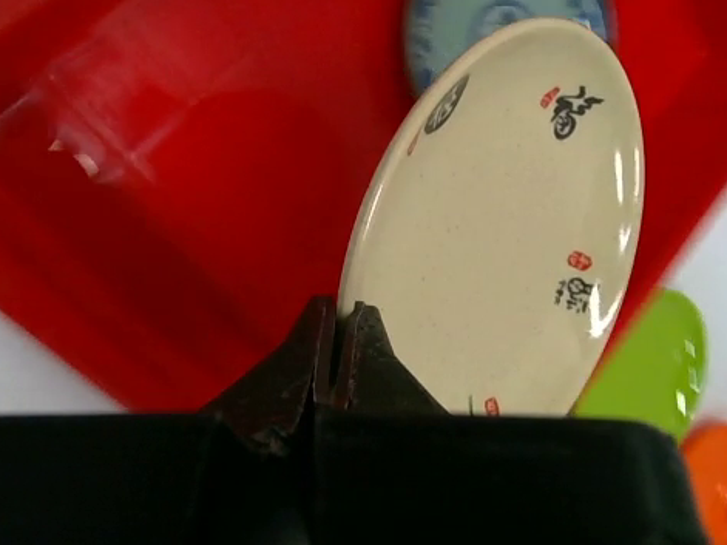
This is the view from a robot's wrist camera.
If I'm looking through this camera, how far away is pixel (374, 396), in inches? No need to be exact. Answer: The depth is 3 inches.
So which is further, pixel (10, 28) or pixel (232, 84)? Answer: Pixel (232, 84) is the more distant one.
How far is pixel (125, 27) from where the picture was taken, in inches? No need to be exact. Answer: Pixel (125, 27) sits about 9 inches away.
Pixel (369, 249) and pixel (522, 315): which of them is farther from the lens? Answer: Pixel (522, 315), I'd say.
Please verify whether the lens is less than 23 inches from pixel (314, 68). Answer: Yes.
